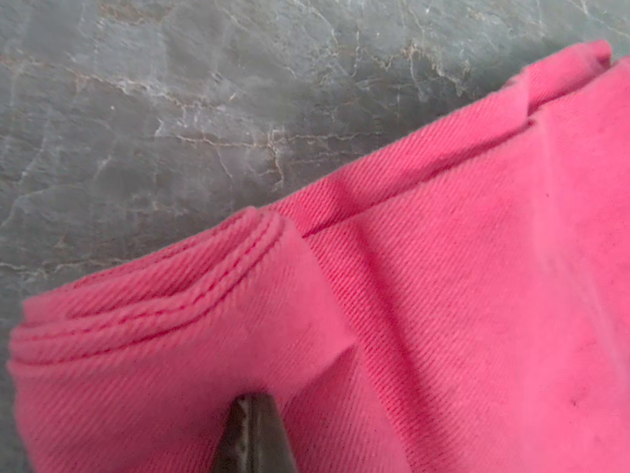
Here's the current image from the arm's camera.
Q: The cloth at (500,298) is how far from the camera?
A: 0.141 metres
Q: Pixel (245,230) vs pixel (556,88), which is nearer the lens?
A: Pixel (245,230)
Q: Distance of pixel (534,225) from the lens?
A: 0.156 metres
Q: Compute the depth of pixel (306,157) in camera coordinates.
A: 0.139 metres
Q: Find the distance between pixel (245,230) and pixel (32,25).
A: 0.095 metres
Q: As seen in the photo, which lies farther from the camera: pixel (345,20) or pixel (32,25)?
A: Pixel (345,20)
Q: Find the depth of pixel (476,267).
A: 0.137 metres
